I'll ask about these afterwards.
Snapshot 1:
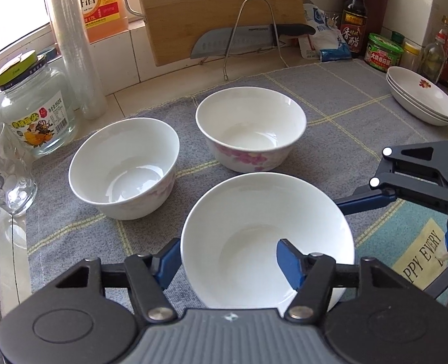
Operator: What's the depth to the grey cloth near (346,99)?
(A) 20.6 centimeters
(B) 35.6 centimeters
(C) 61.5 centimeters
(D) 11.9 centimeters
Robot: B
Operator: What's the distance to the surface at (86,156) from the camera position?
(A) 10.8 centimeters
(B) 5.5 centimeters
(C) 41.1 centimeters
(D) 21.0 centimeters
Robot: D
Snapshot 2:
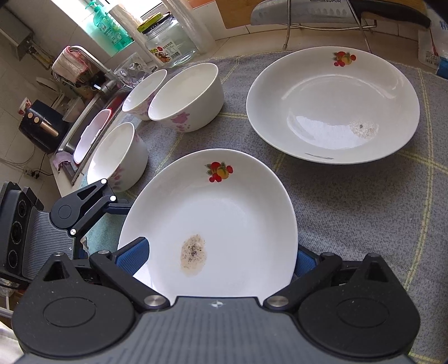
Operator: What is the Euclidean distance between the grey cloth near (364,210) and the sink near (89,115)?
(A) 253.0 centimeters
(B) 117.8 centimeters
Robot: B
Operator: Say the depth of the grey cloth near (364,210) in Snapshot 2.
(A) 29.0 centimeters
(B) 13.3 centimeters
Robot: B
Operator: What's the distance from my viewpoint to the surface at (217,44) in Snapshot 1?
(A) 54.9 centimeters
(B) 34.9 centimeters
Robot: B
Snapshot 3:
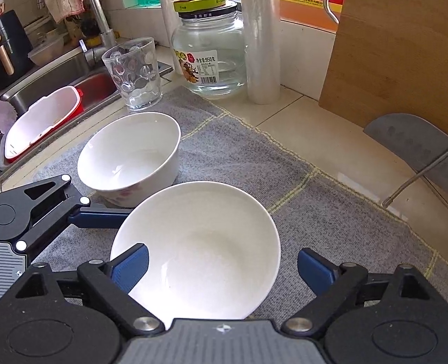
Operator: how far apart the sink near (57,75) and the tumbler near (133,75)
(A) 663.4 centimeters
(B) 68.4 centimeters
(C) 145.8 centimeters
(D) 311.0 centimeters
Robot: B
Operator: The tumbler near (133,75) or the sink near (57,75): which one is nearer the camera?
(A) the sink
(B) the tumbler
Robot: B
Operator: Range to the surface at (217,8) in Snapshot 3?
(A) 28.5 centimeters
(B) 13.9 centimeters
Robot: A
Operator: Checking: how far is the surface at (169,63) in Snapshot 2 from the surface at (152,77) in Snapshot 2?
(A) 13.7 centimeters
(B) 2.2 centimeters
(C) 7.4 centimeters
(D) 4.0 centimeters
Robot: A
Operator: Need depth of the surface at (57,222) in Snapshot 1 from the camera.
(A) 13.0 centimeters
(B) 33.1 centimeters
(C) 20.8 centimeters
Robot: C
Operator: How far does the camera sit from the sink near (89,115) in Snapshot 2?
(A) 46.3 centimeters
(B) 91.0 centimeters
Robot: B
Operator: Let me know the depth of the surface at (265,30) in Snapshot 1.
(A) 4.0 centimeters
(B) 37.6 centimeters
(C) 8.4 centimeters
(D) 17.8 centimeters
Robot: B
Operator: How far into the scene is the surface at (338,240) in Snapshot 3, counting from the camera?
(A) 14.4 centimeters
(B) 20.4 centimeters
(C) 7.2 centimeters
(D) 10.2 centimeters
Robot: B
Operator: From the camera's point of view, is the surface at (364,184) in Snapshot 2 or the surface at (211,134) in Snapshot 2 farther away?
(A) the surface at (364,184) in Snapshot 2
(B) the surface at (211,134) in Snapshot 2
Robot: B
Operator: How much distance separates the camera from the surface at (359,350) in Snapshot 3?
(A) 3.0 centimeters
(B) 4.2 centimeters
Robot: B
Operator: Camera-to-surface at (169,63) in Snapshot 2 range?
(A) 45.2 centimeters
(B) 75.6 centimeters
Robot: A
